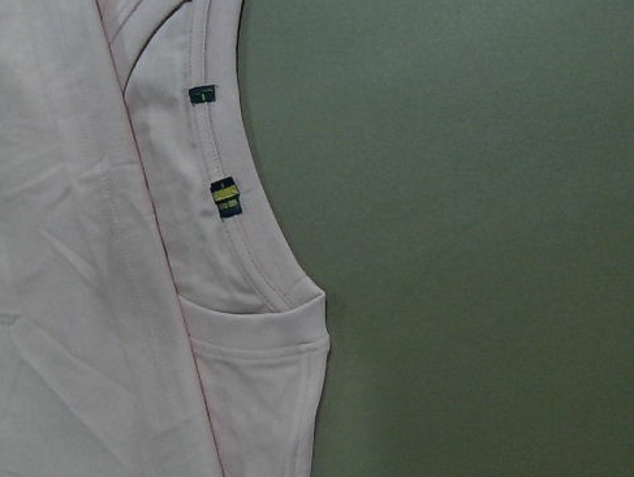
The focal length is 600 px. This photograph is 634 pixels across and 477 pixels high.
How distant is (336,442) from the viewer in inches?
10.70

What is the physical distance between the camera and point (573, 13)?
0.246 m

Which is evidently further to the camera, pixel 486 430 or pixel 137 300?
pixel 137 300

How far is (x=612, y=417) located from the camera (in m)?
0.245

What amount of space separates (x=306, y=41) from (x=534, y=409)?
18.7 cm

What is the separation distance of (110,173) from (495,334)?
0.195 meters

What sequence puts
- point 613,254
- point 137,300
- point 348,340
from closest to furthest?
point 613,254, point 348,340, point 137,300

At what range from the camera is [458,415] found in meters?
0.259

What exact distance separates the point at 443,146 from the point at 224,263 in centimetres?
11.3

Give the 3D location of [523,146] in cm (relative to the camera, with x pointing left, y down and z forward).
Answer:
(-8.6, -3.8, 25.2)

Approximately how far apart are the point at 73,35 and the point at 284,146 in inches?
4.90

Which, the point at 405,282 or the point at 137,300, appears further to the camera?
the point at 137,300

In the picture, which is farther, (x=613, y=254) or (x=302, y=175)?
(x=302, y=175)

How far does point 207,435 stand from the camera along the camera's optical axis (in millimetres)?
284

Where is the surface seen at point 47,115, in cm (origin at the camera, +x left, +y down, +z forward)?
(13.7, -6.3, 30.2)

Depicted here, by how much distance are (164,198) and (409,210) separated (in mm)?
117

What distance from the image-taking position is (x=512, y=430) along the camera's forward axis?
0.254 m

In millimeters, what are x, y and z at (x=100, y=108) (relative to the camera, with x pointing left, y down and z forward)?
(107, -64, 294)

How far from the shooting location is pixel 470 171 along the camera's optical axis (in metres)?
0.257

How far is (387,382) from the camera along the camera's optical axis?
266 mm

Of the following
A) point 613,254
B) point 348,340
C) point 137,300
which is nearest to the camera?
point 613,254

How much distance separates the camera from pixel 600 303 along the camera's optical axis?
9.68 inches

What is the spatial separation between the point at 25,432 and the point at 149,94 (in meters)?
0.185
